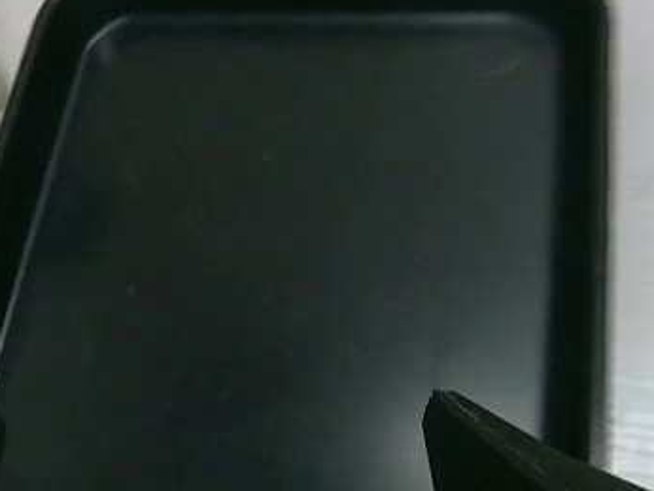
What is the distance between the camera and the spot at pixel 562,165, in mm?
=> roughly 297 mm
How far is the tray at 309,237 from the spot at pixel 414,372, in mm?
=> roughly 68 mm
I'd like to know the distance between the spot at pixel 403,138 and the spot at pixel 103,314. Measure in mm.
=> roughly 141 mm
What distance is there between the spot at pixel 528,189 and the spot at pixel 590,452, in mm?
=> roughly 106 mm
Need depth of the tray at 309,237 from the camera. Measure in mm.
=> roughly 297 mm
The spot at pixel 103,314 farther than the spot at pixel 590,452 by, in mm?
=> roughly 60 mm
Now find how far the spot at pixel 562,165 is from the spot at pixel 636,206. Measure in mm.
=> roughly 30 mm
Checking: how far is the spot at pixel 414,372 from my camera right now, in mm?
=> roughly 269 mm
